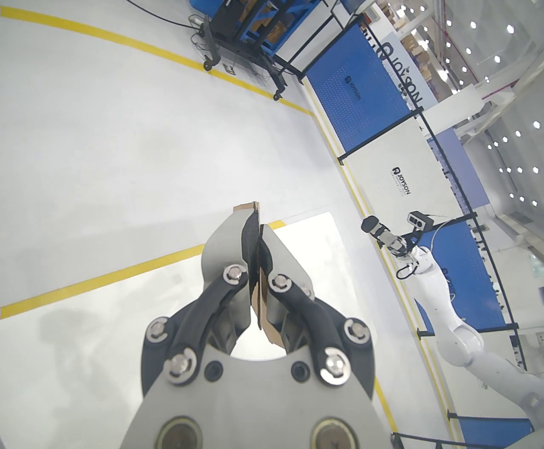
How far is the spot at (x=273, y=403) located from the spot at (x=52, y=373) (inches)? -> Roughly 12.8 in
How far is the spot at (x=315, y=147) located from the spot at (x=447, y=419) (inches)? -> Roughly 180.4 in
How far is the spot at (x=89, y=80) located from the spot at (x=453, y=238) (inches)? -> Roughly 148.8 in
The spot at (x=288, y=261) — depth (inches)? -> Roughly 4.0 in
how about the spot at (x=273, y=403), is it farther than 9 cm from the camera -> No
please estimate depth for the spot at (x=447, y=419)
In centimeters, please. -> Roughly 271.7 cm
